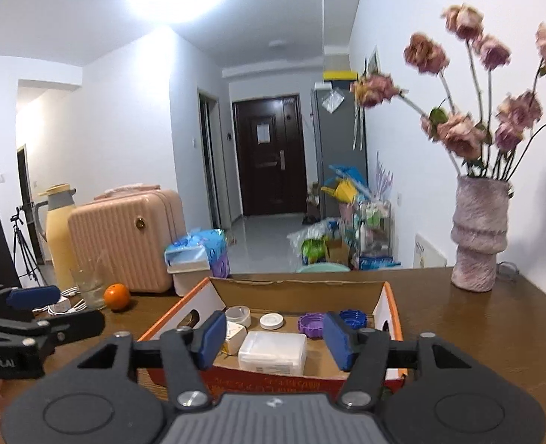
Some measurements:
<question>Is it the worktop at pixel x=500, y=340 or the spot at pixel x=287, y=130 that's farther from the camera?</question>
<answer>spot at pixel x=287, y=130</answer>
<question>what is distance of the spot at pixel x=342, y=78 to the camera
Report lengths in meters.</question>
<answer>2.9</answer>
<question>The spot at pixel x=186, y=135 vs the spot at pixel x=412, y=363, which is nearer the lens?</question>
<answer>spot at pixel x=412, y=363</answer>
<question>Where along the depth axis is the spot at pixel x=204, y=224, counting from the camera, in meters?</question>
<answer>3.6</answer>
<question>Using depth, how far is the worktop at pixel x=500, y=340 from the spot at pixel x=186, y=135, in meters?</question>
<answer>3.3</answer>
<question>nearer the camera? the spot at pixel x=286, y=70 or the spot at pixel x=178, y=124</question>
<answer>spot at pixel x=178, y=124</answer>
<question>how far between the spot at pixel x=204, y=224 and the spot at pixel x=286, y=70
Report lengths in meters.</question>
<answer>2.9</answer>
